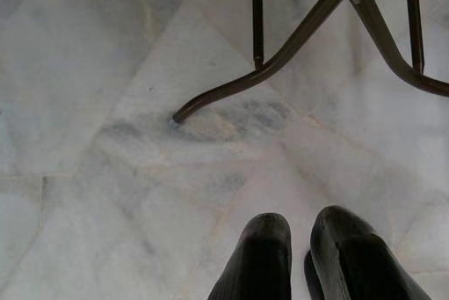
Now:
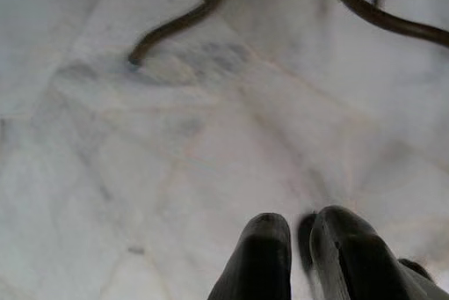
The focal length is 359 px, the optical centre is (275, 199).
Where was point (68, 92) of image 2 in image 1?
[110, 150]
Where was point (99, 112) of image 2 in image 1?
[142, 168]
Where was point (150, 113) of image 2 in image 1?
[194, 169]
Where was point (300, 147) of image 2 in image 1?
[341, 198]
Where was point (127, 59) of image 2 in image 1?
[171, 118]
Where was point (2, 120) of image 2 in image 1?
[44, 178]
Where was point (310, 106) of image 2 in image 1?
[350, 159]
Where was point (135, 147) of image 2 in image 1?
[179, 201]
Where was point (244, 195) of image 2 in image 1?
hidden
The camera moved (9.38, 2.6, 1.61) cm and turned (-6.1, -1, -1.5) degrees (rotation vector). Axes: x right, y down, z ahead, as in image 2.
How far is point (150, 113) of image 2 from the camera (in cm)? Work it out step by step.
Match in image 1: (194, 169)
Lens distortion: small
Corrected for the turn = (194, 169) rotated by (6.1, 1, 1.5) degrees = (201, 128)
Parallax in x = 201 − 150 = 51 px
Pixels from centre = 201 − 275 = -74 px
Depth = (focal length × move right − pixels from centre × move ahead) ÷ parallax = (359 × 9.38 − (-74) × 1.61) ÷ 51 = (3367.42 − (-119.14)) ÷ 51 = 3486.56 ÷ 51 = 68.4 cm
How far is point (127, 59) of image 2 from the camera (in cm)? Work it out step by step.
Match in image 1: (171, 118)
Lens distortion: small
Corrected for the turn = (171, 118) rotated by (6.1, 1, 1.5) degrees = (177, 74)
Parallax in x = 177 − 127 = 50 px
Pixels from centre = 177 − 275 = -98 px
Depth = (focal length × move right − pixels from centre × move ahead) ÷ parallax = (359 × 9.38 − (-98) × 1.61) ÷ 50 = (3367.42 − (-157.78)) ÷ 50 = 3525.2 ÷ 50 = 70.5 cm
